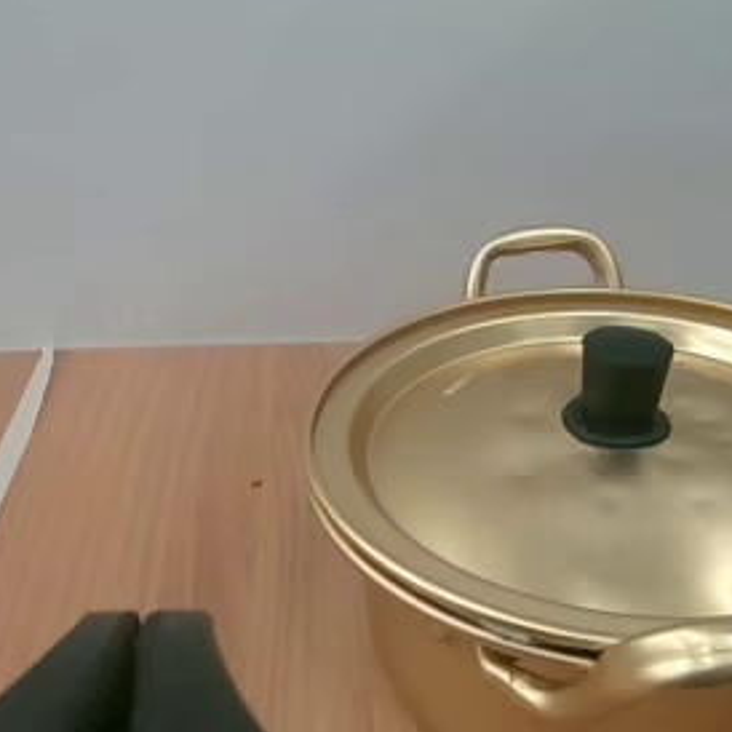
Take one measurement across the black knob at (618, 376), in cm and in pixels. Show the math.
True size ~ 3.1 cm
Opposite edges: (616, 448), (620, 327)
Size in the image = sqrt((620 - 616)**2 + (448 - 327)**2) = 121 px
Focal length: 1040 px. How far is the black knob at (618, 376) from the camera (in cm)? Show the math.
Depth = focal length * true size / size in the image = 1040 * 3.1 / 121 = 26.6 cm
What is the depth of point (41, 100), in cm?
44.8
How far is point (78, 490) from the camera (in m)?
0.407
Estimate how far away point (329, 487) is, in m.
0.273
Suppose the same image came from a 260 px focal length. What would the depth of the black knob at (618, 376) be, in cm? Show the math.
Depth = focal length * true size / size in the image = 260 * 3.1 / 121 = 6.7 cm
